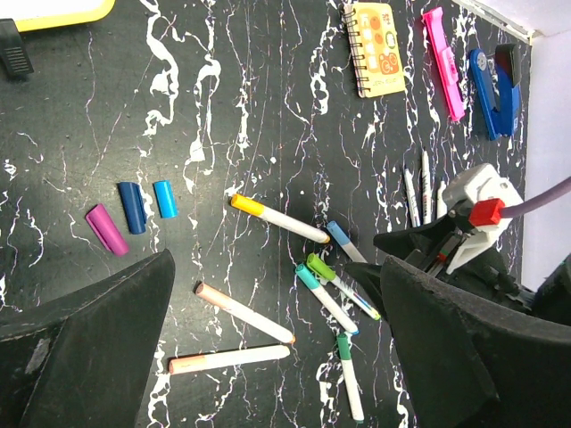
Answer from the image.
1. Estimate how far the yellow-capped pen near (278,218) lies from pixel (165,239) in the physical scene. Answer in centimetres. Tell me briefly.
Around 11.1 cm, point to point.
2. I need to know if the yellow-capped pen near (278,218) is closer than 70 cm to the camera.
Yes
3. The black eraser near (13,46) and pixel (49,155): distance in centimetres? Tell me briefly.
My estimate is 7.0 cm.
4. Taking depth into account, what's the distance between pixel (288,52) and pixel (484,295) in centimetres? Tell me briefly.
28.9 cm or so.
5. How far would I have to move to get from pixel (264,141) to pixel (495,233) in a straight line in centimetres? Tell me briefly.
roughly 21.2 cm
6. Is the black eraser near (13,46) further away from the camera than pixel (288,52)?
No
7. Tell me if pixel (462,69) is beyond 30 cm from the camera.
Yes
